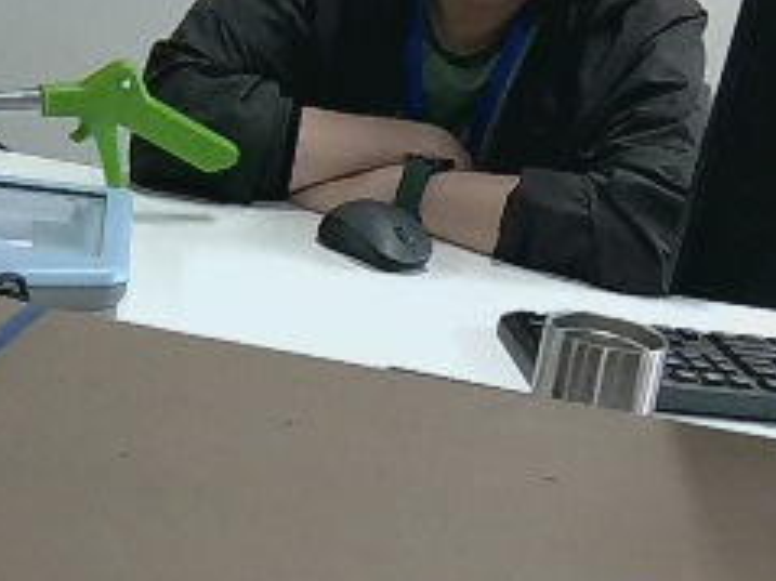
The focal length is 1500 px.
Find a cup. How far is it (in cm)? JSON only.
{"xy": [595, 358], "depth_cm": 68.0}
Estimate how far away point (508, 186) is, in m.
1.255
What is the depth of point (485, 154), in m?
1.317
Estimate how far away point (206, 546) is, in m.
0.464
